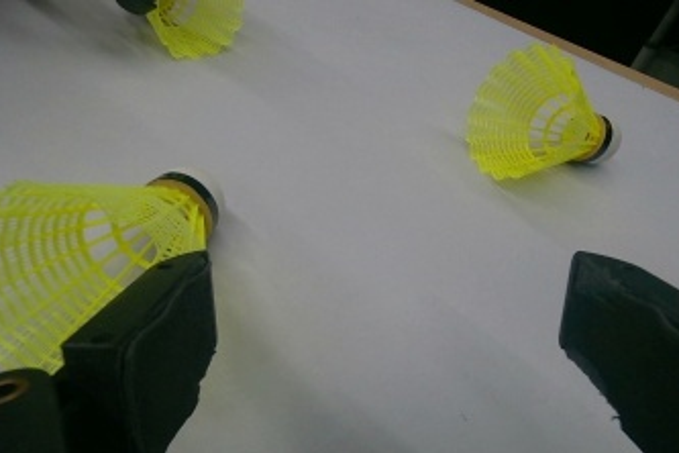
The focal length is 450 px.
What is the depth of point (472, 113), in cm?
23.8
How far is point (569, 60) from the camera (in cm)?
19.6
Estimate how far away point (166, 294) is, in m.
0.07
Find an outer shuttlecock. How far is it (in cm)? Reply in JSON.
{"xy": [539, 127], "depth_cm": 24.7}
